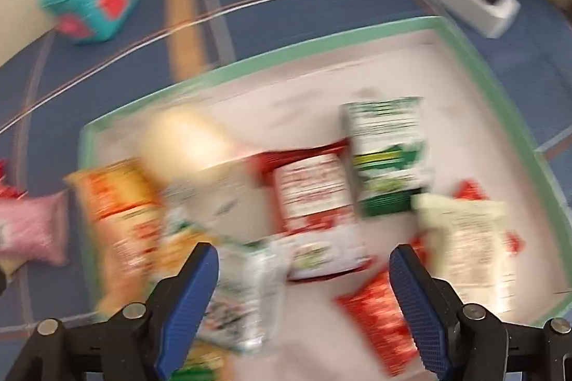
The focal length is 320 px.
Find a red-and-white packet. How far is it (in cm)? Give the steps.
Pixel: (316, 222)
Edge pixels: (299, 150), (327, 277)
Apparent size = sqrt((327 - 299)^2 + (277 - 150)^2) = 130 px
Actual size ≈ 7.2 cm
Depth = focal length * actual size / apparent size = 320 * 7.2 / 130 = 17.7 cm
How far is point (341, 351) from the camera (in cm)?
15.9
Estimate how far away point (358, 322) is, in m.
0.161
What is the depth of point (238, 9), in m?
0.268
